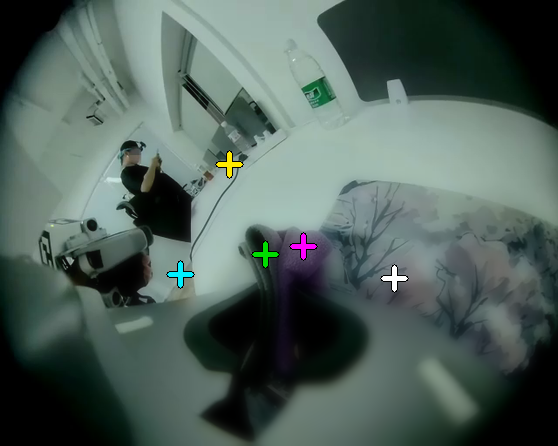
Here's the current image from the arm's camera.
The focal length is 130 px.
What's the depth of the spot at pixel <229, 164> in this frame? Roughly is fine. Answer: About 98 cm.
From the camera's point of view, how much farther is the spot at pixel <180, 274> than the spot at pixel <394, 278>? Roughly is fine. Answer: About 222 cm.
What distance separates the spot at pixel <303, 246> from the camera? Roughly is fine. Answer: About 10 cm.
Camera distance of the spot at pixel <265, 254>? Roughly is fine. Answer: About 10 cm.
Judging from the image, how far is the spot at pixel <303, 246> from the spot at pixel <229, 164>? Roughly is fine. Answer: About 107 cm.
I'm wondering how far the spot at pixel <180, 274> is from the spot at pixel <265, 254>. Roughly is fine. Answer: About 325 cm.
